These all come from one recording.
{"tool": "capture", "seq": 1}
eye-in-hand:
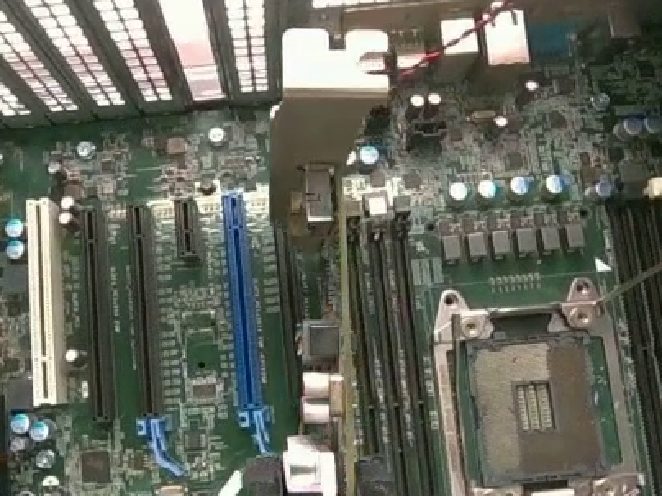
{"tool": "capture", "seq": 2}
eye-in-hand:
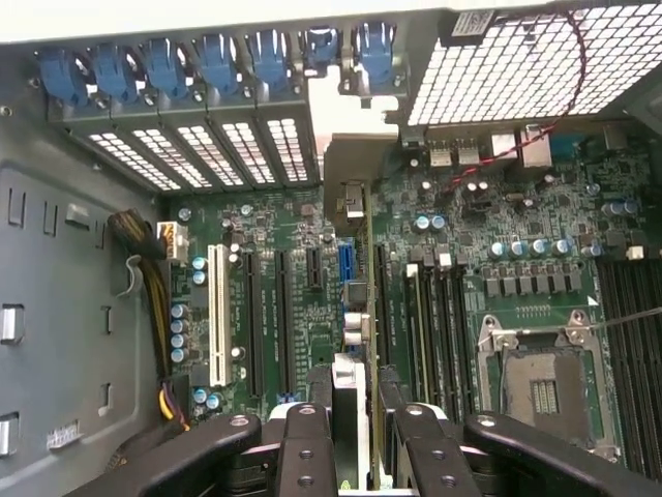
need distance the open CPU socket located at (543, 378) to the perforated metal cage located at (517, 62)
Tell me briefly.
Roughly 7.1in in a straight line.
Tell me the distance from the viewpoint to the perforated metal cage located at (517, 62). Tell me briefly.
Approximately 7.2in.
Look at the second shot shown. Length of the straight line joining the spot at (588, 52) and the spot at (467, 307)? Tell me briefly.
Somewhere around 5.8in.
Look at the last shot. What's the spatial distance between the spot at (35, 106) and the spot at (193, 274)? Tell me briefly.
Straight line: 5.1in.
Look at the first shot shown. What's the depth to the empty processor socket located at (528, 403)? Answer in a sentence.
Its depth is about 10.6in.
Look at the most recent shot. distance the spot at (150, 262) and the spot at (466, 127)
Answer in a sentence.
My estimate is 7.9in.
